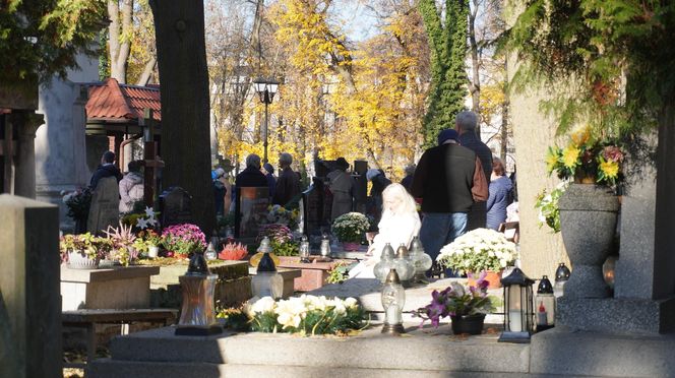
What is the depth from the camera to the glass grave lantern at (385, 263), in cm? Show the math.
Edges: (391, 246), (376, 278)
Actual span across the line of sight ≈ 27.9 cm
Apparent span = √((391 - 376)² + (278 - 246)²) = 35 px
Focal length ≈ 1490 px
Depth = focal length · actual span / apparent span = 1490 · 27.9 / 35 = 1187.7 cm
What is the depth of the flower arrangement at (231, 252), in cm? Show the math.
Edges: (219, 253), (248, 253)
Actual span across the line of sight ≈ 34.5 cm
Apparent span = 248 - 219 = 29 px
Depth = focal length · actual span / apparent span = 1490 · 34.5 / 29 = 1772.6 cm
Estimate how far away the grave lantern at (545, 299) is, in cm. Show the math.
Edges: (545, 275), (545, 329)
Actual span across the line of sight ≈ 34.6 cm
Apparent span = 329 - 275 = 54 px
Depth = focal length · actual span / apparent span = 1490 · 34.6 / 54 = 954.7 cm
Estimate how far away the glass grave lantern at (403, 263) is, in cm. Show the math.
Edges: (399, 246), (410, 285)
Actual span across the line of sight ≈ 32.6 cm
Apparent span = √((410 - 399)² + (285 - 246)²) = 41 px
Depth = focal length · actual span / apparent span = 1490 · 32.6 / 41 = 1184.7 cm
